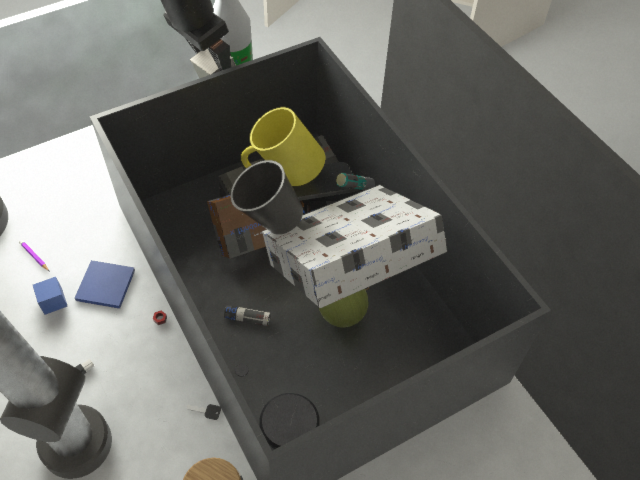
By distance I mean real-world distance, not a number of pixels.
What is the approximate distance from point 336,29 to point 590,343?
5.075 feet

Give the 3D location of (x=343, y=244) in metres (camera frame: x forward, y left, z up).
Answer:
(0.977, -0.032, -0.006)

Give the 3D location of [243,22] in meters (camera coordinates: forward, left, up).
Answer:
(1.262, 0.134, 0.380)

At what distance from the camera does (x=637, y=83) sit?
243.7 cm

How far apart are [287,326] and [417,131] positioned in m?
0.763

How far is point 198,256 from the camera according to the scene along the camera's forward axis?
1211mm

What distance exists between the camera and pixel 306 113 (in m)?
1.328

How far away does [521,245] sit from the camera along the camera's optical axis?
153.0cm

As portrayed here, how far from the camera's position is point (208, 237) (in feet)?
4.048

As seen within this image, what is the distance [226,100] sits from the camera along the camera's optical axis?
3.940 feet

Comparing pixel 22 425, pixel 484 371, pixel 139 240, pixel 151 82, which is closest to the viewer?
pixel 22 425

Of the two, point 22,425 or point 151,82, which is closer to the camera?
point 22,425

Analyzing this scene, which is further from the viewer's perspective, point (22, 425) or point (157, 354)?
point (157, 354)

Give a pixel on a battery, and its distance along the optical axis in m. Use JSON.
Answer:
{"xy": [247, 315], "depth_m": 1.125}

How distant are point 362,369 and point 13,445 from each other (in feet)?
1.683

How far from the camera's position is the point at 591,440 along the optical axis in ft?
5.255

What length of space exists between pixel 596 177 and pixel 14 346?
0.954m

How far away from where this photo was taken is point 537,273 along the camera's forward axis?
152.0 cm
